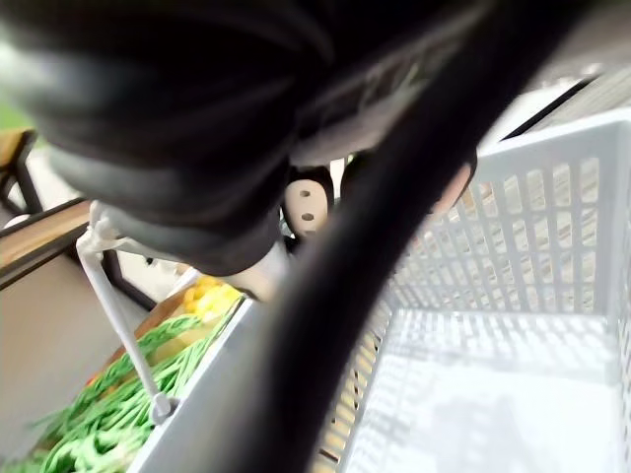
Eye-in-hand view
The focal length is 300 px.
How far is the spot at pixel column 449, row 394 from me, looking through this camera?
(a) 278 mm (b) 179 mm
(a) 278 mm
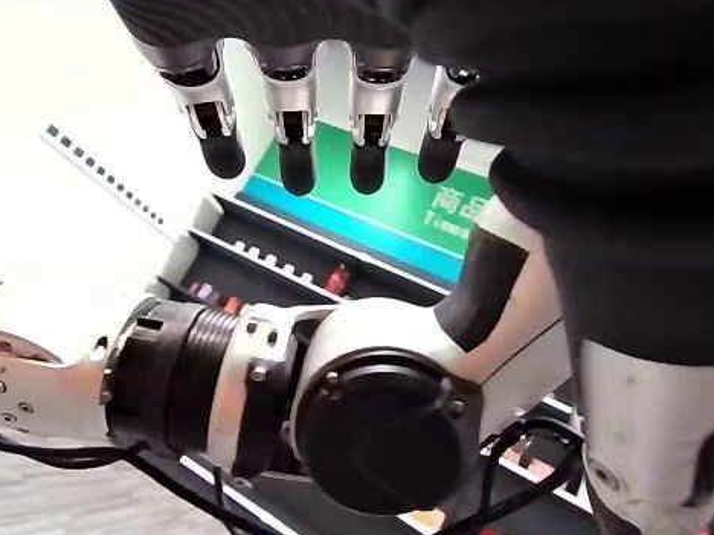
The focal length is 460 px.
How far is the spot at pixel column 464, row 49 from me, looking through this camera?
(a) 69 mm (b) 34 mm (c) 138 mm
(a) 69 mm
